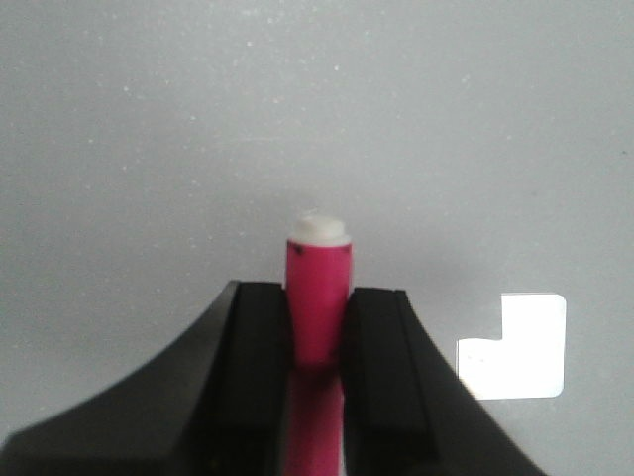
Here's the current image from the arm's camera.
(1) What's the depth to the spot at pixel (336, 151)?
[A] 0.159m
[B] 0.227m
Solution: A
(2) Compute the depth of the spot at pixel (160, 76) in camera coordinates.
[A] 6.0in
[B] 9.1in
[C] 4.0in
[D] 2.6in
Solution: A
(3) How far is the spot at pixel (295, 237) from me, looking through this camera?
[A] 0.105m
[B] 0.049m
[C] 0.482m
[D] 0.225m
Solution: A
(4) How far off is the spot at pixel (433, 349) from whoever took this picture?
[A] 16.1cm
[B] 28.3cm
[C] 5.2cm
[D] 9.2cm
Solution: D
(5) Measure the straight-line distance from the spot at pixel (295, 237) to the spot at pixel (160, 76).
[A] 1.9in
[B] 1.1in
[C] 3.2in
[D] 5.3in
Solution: C
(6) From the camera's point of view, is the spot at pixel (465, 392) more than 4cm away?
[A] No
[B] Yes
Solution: B
